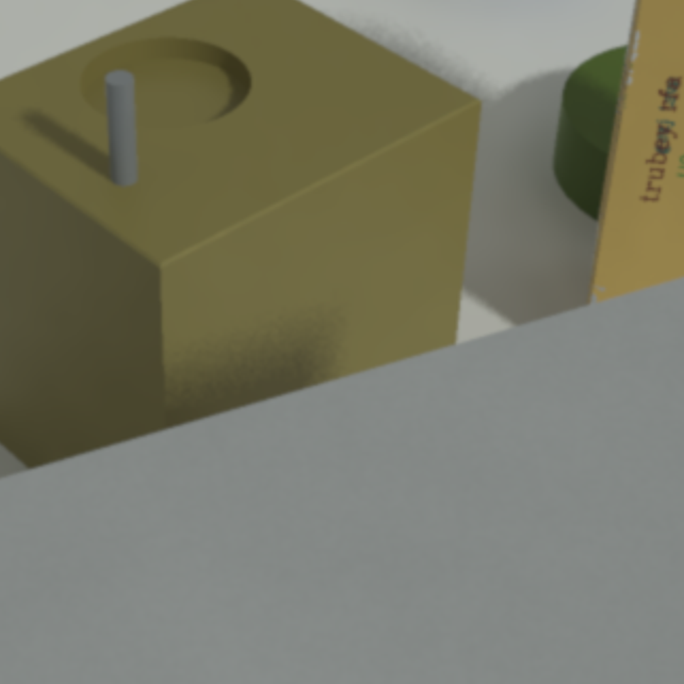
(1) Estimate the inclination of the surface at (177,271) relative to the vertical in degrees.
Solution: 1 deg
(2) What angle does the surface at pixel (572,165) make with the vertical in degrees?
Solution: 0 deg
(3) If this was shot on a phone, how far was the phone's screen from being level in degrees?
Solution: 50 deg
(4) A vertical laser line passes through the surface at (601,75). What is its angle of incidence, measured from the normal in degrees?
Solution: 0 deg
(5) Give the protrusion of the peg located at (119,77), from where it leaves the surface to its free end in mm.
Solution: 19 mm
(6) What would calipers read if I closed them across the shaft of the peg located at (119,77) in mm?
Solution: 5 mm
